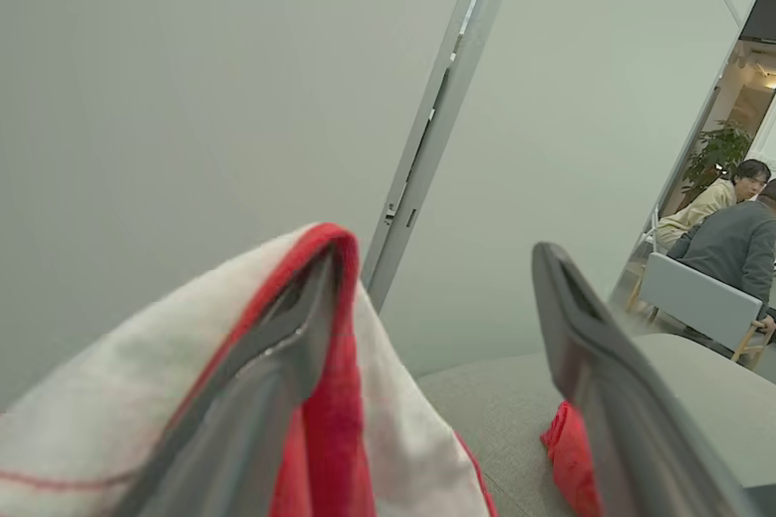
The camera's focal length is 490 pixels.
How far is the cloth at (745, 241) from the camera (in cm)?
251.8
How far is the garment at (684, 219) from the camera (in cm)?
306.0
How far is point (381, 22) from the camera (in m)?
0.656
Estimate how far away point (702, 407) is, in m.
0.814
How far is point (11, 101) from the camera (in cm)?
43.9
